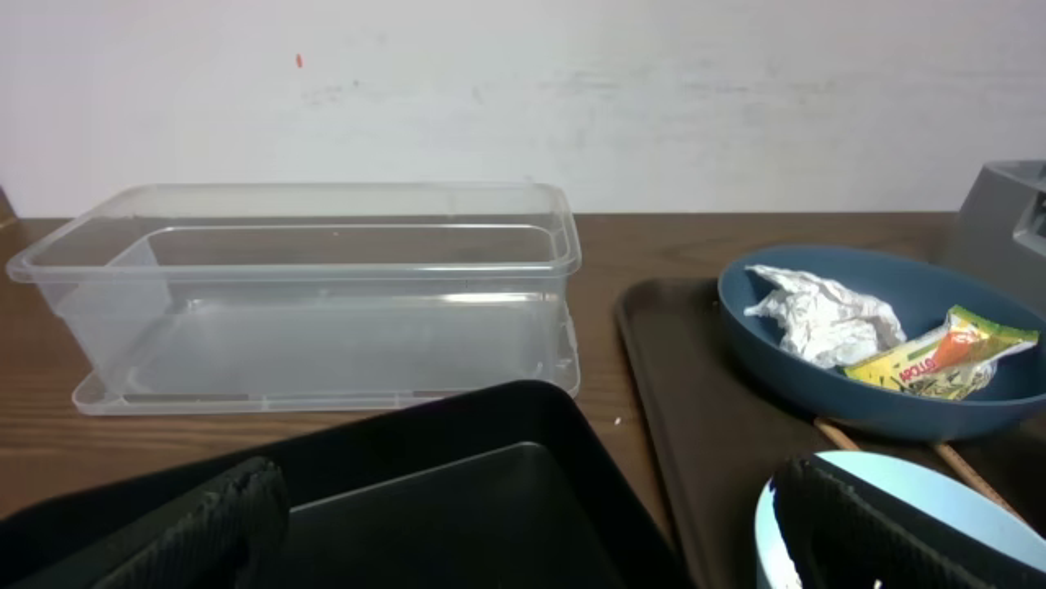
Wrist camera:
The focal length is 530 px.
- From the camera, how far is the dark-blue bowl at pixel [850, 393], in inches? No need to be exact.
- 11 in.
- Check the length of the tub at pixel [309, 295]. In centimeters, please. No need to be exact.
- 29 cm.
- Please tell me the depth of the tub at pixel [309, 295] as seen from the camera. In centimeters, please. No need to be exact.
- 30 cm.
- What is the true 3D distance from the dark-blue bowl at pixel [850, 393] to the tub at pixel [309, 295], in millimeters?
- 304 mm.
